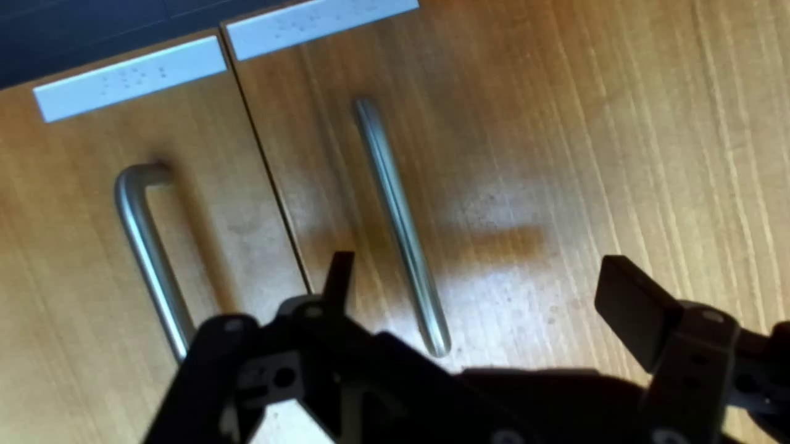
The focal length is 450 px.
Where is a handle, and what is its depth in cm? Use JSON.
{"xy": [432, 321], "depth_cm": 16.4}
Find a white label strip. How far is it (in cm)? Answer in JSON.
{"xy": [176, 65], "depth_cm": 18.8}
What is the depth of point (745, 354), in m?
0.111
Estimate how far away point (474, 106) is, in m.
0.186
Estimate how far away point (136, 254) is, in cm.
15.8
